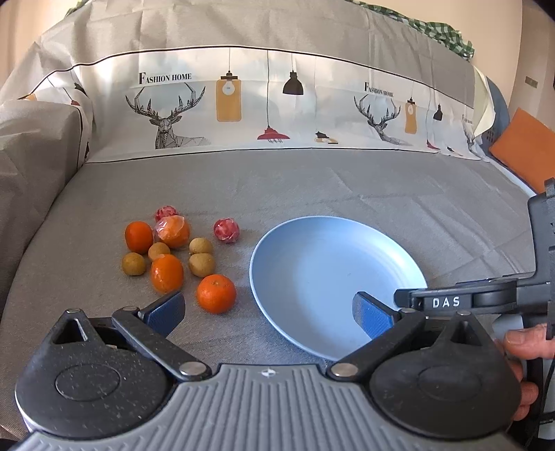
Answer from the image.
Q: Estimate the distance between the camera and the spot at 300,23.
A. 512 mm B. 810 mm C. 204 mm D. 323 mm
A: A
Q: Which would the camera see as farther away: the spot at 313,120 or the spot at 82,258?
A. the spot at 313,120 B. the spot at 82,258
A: A
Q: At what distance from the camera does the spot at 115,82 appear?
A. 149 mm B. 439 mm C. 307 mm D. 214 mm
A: B
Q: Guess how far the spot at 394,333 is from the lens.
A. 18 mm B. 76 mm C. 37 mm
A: B
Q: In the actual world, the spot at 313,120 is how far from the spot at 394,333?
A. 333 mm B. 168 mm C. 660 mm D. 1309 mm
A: C
